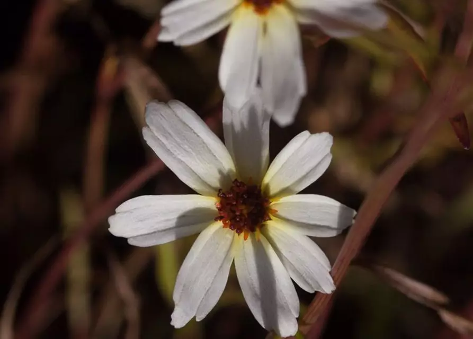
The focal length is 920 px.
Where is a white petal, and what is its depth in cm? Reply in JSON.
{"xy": [282, 65], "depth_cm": 12.3}
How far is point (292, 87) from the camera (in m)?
0.120
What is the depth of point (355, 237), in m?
0.132
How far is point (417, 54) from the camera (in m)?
0.133
